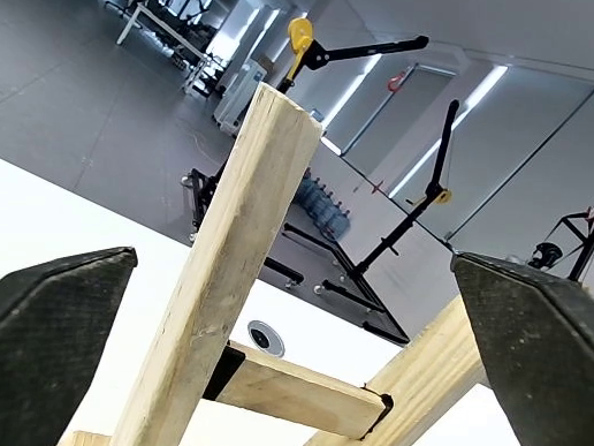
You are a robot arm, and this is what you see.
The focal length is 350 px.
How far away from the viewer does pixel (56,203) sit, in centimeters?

It's roughly 37.4cm from the lens.

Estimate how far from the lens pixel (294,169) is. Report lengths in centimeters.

It's about 10.4cm away.

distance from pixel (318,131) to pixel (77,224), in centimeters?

35.7cm

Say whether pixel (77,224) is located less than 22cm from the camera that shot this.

nope

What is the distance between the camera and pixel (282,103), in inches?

The camera is 3.8in from pixel (282,103).

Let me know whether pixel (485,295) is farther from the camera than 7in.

nope

